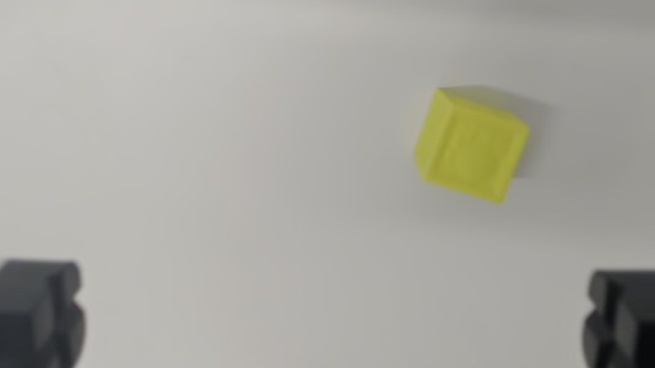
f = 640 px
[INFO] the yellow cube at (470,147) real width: 69 mm
